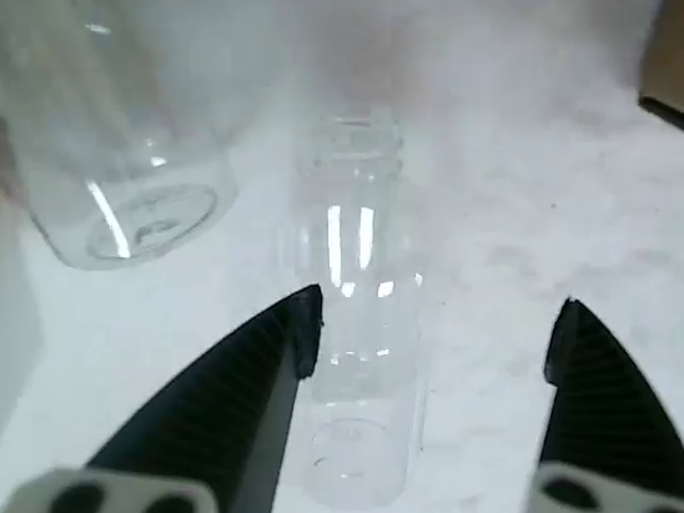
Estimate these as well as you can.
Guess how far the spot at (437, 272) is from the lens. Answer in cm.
about 18.8 centimeters
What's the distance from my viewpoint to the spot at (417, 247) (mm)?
about 183 millimeters
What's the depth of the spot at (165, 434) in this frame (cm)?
about 9.0 centimeters
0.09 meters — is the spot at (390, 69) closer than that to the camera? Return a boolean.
false
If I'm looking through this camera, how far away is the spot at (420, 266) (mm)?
about 186 millimeters
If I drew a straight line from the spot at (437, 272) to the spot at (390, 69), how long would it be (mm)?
about 69 millimeters
